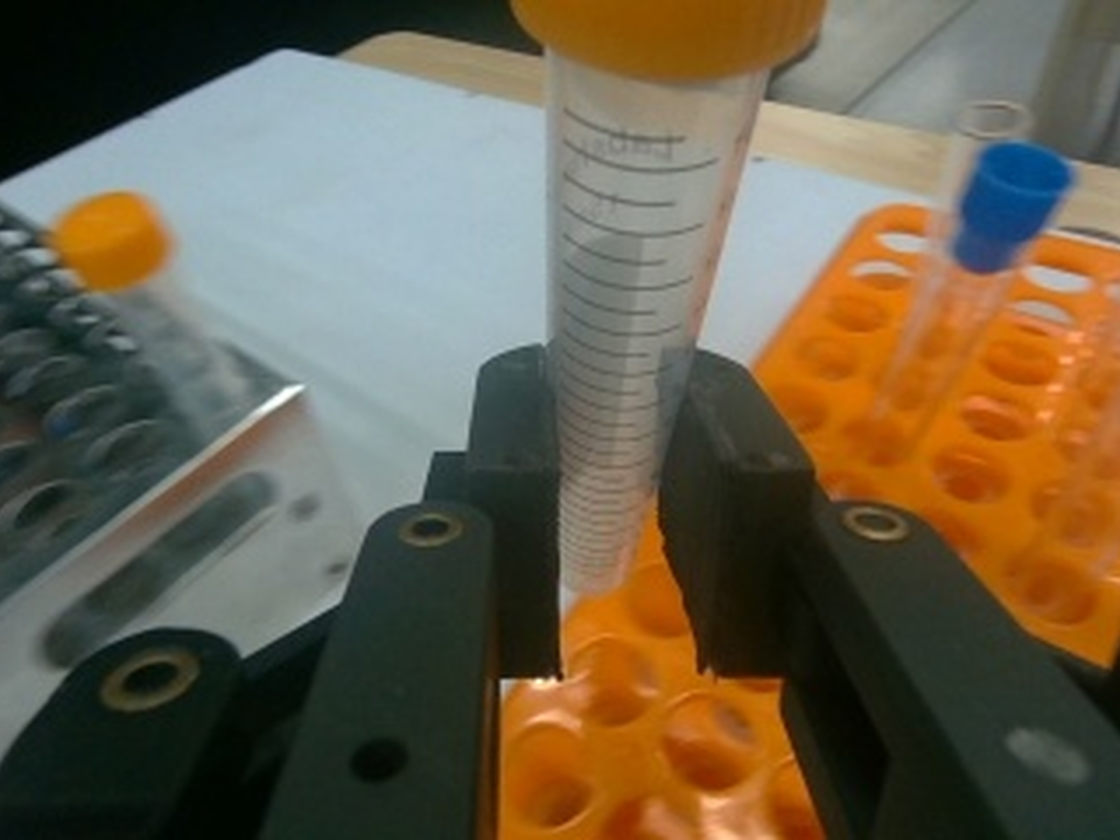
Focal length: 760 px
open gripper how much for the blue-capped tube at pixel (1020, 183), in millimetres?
around 15mm
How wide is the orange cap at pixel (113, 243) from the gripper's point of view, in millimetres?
around 20mm
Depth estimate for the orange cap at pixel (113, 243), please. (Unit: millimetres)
around 150mm
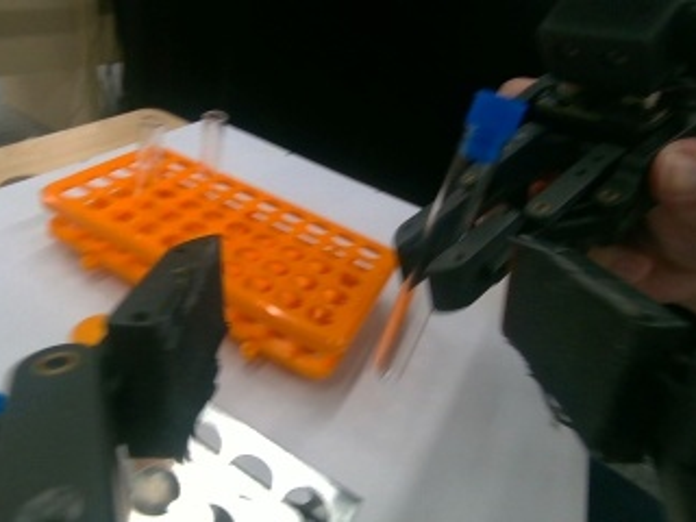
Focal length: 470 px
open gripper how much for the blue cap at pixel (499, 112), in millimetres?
around 15mm
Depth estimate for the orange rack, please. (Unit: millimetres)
around 323mm
